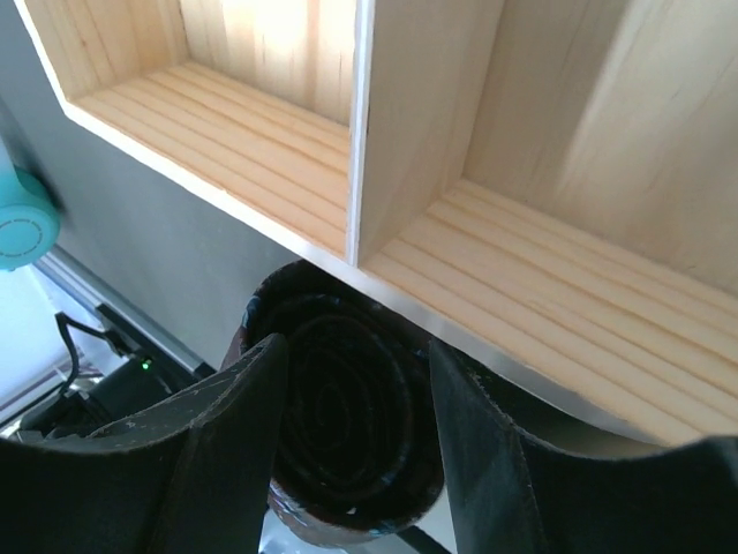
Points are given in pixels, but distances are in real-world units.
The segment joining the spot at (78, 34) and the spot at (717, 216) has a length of 7 inches.
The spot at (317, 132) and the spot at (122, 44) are 3 inches apart.
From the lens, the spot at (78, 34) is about 5 inches away.
